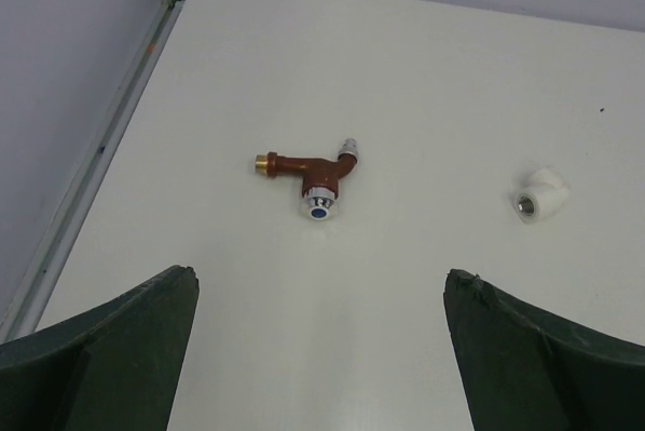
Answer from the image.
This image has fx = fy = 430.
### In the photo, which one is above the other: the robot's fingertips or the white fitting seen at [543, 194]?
the white fitting seen at [543, 194]

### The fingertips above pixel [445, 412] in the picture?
yes

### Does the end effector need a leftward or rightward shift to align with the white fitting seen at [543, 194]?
right

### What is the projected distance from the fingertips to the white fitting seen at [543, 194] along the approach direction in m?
0.216 m

